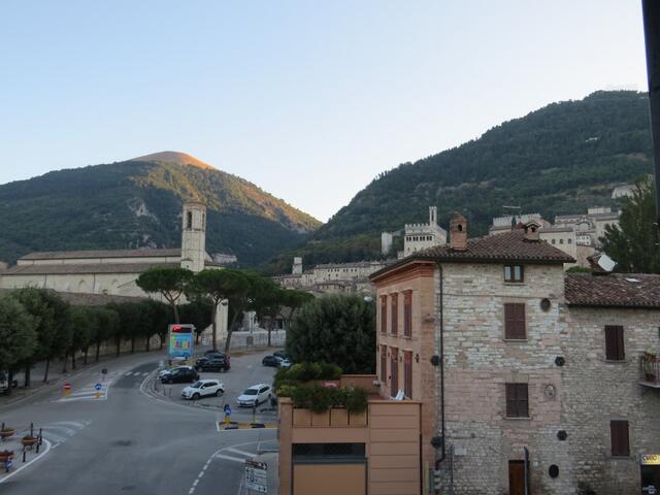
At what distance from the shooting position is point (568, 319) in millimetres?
22688

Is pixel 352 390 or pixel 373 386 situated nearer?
pixel 352 390

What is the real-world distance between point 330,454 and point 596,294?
12260 millimetres

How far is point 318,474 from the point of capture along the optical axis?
2117cm

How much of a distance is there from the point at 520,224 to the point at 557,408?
317 inches

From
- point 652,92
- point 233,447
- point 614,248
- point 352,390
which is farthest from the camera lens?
point 614,248

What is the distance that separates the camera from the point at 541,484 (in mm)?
21797

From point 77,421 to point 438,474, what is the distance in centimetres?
2421

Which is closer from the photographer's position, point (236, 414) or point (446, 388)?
point (446, 388)

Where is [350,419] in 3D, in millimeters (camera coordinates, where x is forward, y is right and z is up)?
(21672, 751, -6412)

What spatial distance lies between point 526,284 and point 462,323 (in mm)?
3008

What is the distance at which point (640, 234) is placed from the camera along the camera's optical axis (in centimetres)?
5116

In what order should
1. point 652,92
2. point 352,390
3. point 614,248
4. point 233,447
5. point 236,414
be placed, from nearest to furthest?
point 652,92
point 352,390
point 233,447
point 236,414
point 614,248

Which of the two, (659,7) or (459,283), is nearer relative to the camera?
(659,7)

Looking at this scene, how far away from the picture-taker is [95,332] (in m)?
61.2

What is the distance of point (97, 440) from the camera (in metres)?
30.5

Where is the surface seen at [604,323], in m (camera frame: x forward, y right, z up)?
(22.77, 10.78, -2.97)

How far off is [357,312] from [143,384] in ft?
77.7

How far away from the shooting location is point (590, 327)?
22.7m

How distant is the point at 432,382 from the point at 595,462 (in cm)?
698

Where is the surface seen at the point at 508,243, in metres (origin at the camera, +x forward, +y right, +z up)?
(23.72, 7.31, 0.15)

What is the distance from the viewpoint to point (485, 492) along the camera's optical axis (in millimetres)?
21453

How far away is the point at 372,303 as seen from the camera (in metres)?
39.9
